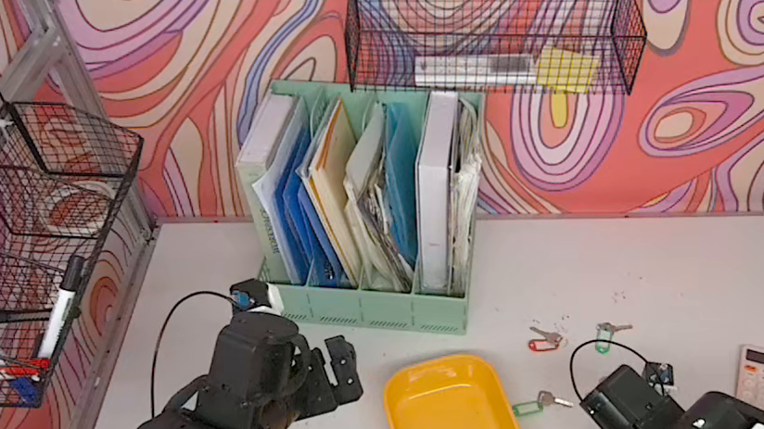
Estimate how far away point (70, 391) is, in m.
1.031
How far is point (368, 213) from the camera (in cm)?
95.3
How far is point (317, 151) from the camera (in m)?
0.958
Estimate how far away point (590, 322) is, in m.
1.076
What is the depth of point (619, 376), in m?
0.657
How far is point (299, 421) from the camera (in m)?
0.662
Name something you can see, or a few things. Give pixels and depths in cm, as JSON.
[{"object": "documents and folders", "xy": [350, 195], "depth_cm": 94.7}]
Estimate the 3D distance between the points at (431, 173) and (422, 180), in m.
0.016
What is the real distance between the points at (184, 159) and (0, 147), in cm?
36.7
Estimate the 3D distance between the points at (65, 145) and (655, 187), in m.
0.963
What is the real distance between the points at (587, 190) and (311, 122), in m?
0.515
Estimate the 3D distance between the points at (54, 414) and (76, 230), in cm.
32.3
